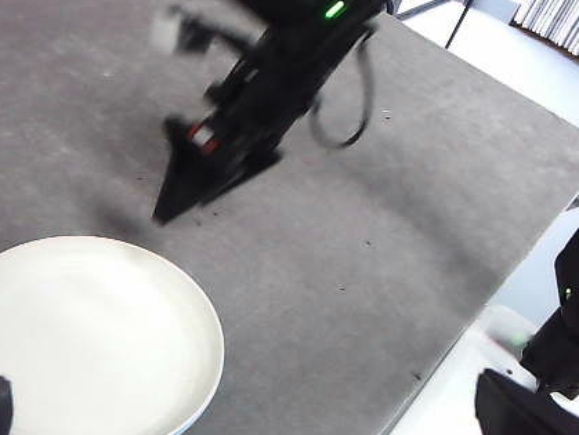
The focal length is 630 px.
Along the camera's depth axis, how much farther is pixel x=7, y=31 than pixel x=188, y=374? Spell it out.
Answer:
Twenty-eight centimetres.
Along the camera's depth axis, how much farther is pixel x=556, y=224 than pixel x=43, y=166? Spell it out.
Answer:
Twenty-five centimetres.
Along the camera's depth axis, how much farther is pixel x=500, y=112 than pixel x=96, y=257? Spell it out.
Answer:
Forty-four centimetres.
